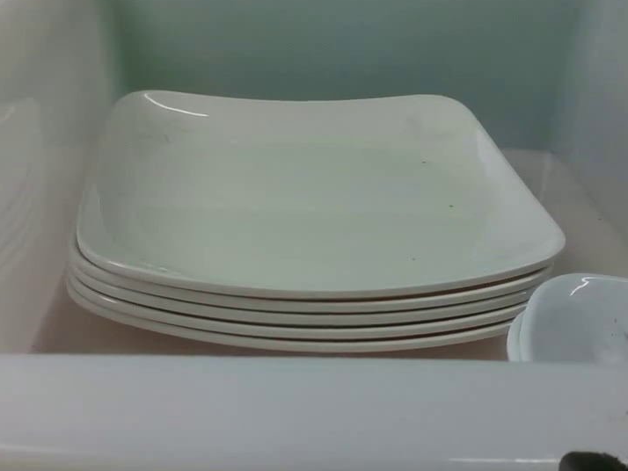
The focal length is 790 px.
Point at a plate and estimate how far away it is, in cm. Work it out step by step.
Location: (308, 200)
Edge pixels: (84, 193), (536, 200)
Size in the image = sqrt((536 - 84)^2 + (200 - 193)^2) = 452 px
Physical size ≈ 23.4 cm
Distance = focal length * physical size / size in the image = 790 * 23.4 / 452 = 40.9 cm
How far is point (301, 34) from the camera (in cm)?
57.8
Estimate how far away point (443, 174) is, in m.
0.476
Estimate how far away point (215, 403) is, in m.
0.149
